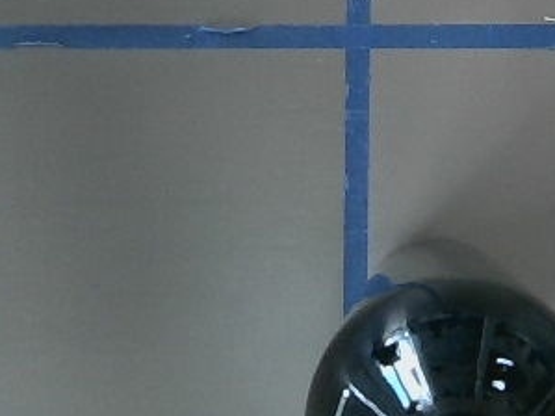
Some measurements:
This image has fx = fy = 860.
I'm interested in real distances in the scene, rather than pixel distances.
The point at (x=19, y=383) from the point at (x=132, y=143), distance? Approximately 11.3 centimetres
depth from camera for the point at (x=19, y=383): Approximately 38.5 centimetres
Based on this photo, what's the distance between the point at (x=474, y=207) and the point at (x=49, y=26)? Approximately 19.2 centimetres
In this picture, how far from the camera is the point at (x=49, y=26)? Approximately 37.4 centimetres
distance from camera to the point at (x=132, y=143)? Approximately 37.0 centimetres
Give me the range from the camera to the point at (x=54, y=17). Approximately 37.3 centimetres
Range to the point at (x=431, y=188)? Approximately 34.8 centimetres
